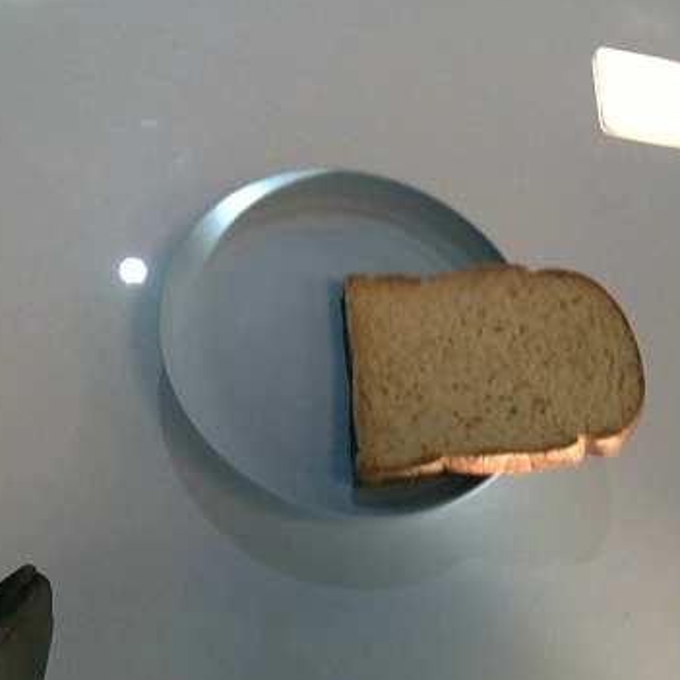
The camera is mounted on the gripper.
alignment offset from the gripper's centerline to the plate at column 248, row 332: left by 1.3 inches, then down by 3.3 inches
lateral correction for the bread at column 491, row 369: right
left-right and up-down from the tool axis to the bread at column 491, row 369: right by 3.4 inches, then down by 3.6 inches
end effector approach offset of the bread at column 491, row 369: 10.5 inches
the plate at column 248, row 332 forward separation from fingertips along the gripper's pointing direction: 11.7 inches
